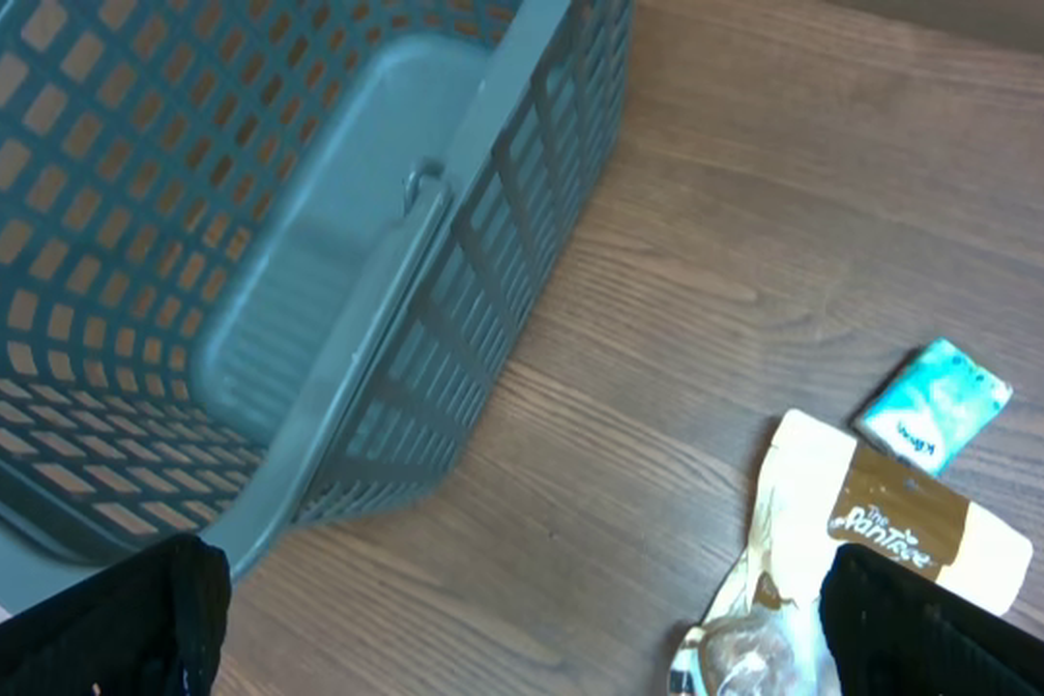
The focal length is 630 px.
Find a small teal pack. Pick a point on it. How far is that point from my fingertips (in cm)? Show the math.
Where the fingertips would meet: pixel (511, 571), depth ≈ 9.5 cm
Small teal pack: pixel (944, 397), depth ≈ 37.7 cm
Forward = object depth - fingertip depth = 37.7 - 9.5 = 28.2 cm
Right of the fingertips ≈ 25.9 cm
Down from the fingertips ≈ -0.5 cm
Straight-line distance = √(forward² + right² + down²) = √(28.2² + 25.9² + (-0.5)²) = 38.3 cm
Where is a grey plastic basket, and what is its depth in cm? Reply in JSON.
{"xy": [242, 194], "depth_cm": 47.3}
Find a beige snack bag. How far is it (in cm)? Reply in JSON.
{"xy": [840, 495], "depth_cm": 35.8}
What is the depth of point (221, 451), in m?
0.407
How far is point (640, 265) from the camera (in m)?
0.469
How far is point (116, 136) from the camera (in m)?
0.378
